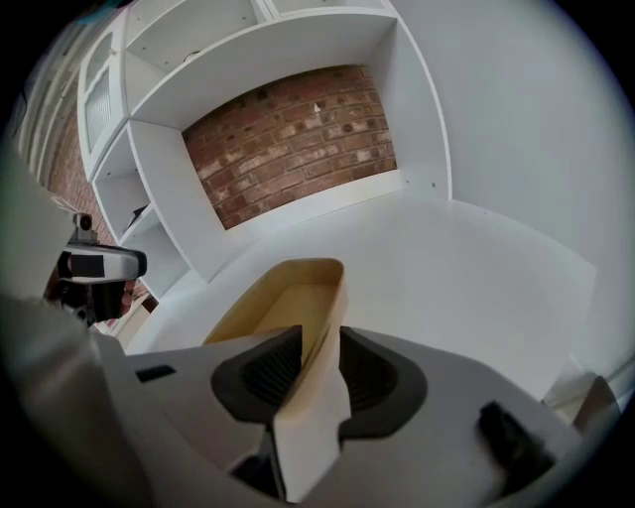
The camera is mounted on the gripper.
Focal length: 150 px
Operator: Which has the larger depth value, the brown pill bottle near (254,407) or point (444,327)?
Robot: No brown pill bottle in view, so I can't say.
Operator: How far away does the brick wall near (287,139) sit from the point where this was shot?
Robot: approximately 47.4 centimeters
